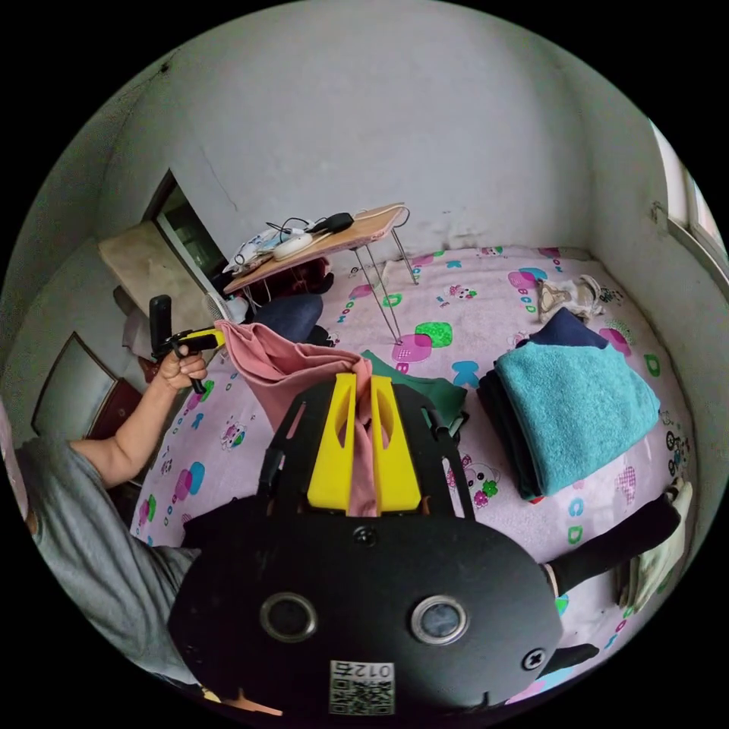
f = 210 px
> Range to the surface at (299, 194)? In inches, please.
About 45 inches.
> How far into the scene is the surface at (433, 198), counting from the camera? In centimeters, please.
It's roughly 102 centimeters from the lens.
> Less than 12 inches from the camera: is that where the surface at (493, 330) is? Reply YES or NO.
NO
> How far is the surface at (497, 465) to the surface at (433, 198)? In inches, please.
Just about 56 inches.
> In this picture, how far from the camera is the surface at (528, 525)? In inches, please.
Approximately 13 inches.
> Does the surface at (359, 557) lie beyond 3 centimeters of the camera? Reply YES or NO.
YES
